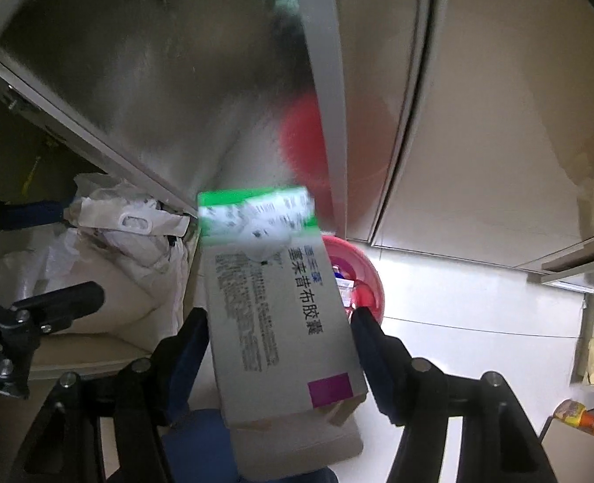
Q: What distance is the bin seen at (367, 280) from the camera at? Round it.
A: Roughly 40 centimetres from the viewpoint.
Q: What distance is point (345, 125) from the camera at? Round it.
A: Roughly 19 centimetres from the viewpoint.
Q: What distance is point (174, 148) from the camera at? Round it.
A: Roughly 28 centimetres from the viewpoint.
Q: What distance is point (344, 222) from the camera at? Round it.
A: Roughly 44 centimetres from the viewpoint.
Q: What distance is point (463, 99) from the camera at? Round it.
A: Roughly 14 centimetres from the viewpoint.
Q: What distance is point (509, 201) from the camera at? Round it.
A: Roughly 24 centimetres from the viewpoint.
